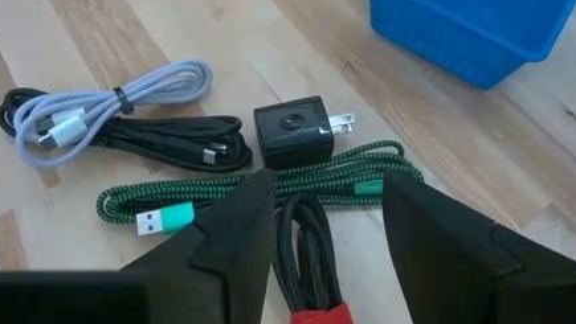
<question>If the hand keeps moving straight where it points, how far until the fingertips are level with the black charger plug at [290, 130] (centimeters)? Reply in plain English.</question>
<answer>The approach depth from the fingertips to the black charger plug at [290, 130] is about 11.7 centimeters.</answer>
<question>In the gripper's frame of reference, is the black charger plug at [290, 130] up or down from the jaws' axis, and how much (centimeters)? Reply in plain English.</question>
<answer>The up/down offset of the black charger plug at [290, 130] from the tool axis, in the gripper's frame, is 3.5 centimeters down.</answer>
